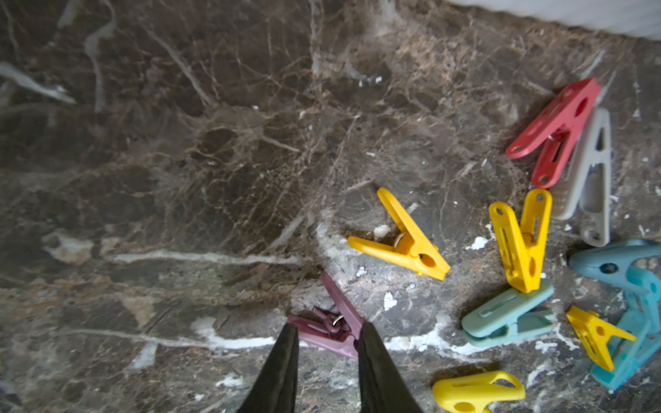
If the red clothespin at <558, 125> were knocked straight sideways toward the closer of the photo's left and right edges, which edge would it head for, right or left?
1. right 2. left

1. right

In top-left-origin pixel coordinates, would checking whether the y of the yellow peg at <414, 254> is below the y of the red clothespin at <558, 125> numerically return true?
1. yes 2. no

2. no

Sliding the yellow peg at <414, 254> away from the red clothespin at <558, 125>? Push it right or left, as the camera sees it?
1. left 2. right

1. left

